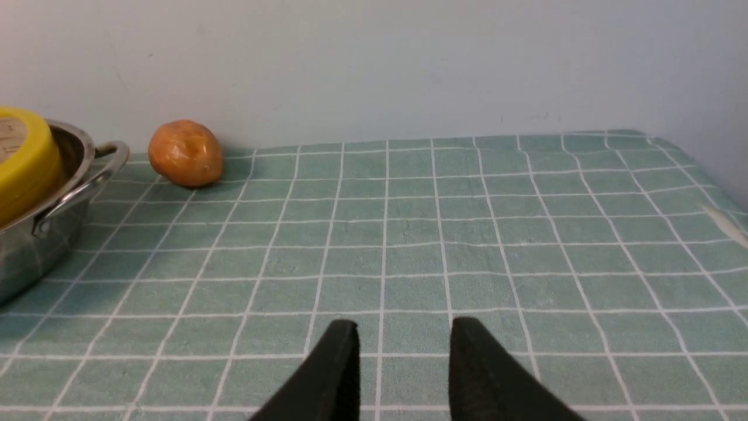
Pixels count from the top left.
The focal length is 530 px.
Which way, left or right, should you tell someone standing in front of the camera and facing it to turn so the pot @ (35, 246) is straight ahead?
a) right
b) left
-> a)
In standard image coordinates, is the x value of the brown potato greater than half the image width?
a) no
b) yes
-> a)
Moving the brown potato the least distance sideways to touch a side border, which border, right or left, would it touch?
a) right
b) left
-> b)
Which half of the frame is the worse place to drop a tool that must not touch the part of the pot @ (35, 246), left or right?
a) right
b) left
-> b)
